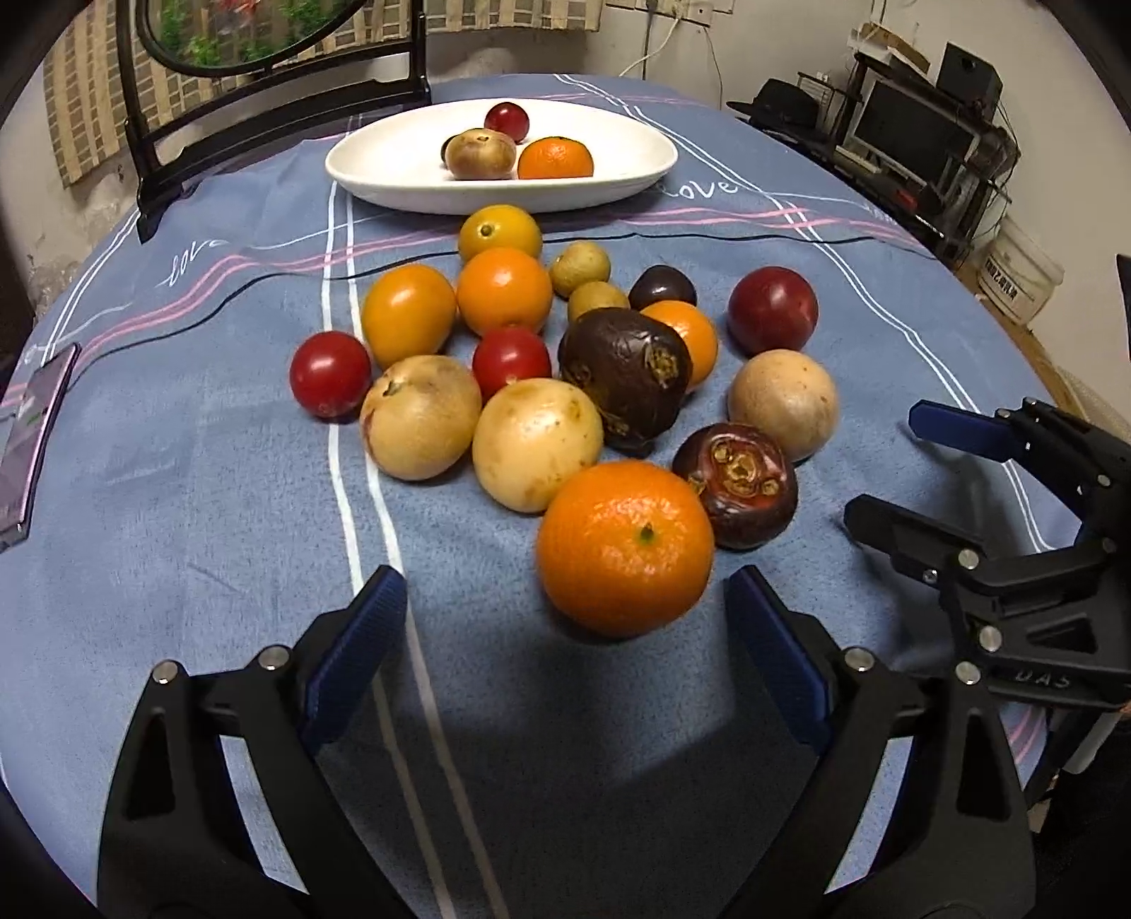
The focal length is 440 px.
If a horizontal line sweeps up the photo from its bottom edge, which would it touch first, the large dimpled orange mandarin at pixel (626,541) or the larger dark wrinkled fruit at pixel (630,362)?
the large dimpled orange mandarin
If one person said the larger dark wrinkled fruit at pixel (630,362) is left of the red tomato at pixel (331,375) and another said the red tomato at pixel (331,375) is left of the larger dark wrinkled fruit at pixel (630,362), which claim would be right, the second claim or the first claim?
the second claim
Relative to the red tomato at pixel (331,375), is steering to the left a move away from or toward it?
toward
